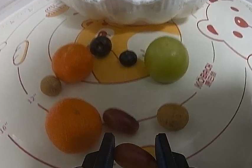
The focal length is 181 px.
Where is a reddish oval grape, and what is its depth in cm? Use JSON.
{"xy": [135, 158], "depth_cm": 10.9}
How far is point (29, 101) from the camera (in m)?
0.18
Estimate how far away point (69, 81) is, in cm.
18.4
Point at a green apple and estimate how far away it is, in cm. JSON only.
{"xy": [166, 59], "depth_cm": 17.2}
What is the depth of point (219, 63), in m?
0.22
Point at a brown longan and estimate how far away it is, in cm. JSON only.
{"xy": [172, 117], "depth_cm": 15.1}
